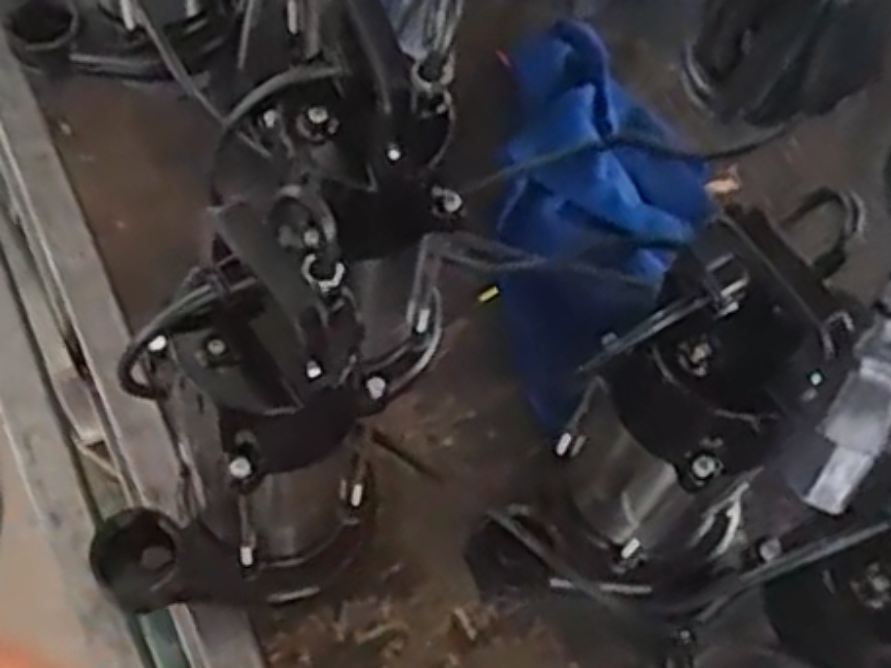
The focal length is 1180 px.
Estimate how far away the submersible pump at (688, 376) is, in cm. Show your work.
Edge pixels: (840, 194), (559, 594)
Actual span ≈ 25.5 cm
Apparent span = √((840 − 559)² + (594 − 194)²) = 489 px
Distance = focal length × actual span ÷ apparent span = 1180 × 25.5 ÷ 489 = 61.5 cm
